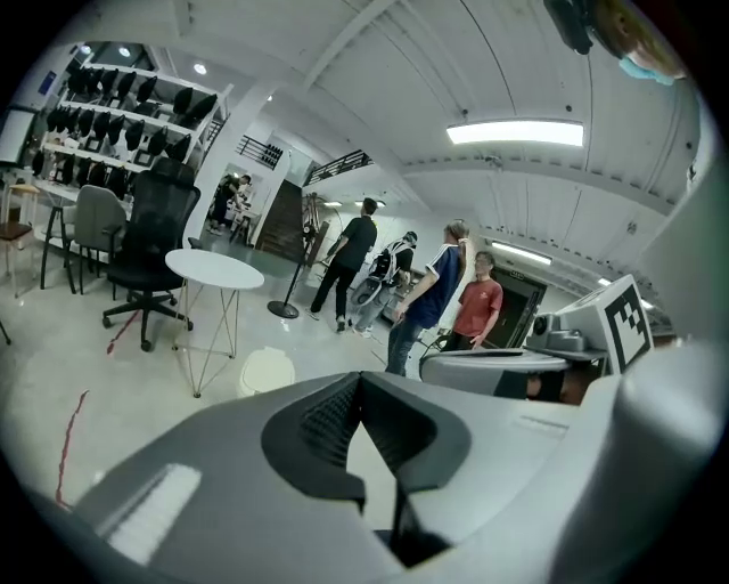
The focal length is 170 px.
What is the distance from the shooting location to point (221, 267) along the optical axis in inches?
27.53

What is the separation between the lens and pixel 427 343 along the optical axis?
10.758 ft

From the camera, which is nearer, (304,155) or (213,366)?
(213,366)

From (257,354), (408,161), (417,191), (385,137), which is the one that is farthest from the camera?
(417,191)

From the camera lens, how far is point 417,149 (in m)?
2.10

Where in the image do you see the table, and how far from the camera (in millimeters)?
[214, 269], 637 millimeters

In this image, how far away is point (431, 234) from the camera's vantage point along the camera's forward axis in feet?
11.28

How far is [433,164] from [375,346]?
2.86 meters

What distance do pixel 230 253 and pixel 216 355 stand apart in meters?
1.94

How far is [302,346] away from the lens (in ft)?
5.17

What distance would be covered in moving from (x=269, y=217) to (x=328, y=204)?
8.051 feet

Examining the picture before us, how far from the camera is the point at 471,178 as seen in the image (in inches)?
82.99

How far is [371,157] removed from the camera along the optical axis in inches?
93.54

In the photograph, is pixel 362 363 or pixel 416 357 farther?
pixel 416 357

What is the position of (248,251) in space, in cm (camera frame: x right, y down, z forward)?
(-216.4, -74.6, 292.3)

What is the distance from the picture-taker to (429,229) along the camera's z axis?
348.2 cm

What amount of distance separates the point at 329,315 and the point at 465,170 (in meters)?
2.87

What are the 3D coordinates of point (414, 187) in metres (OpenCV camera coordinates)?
(1.022, -1.993, 2.966)
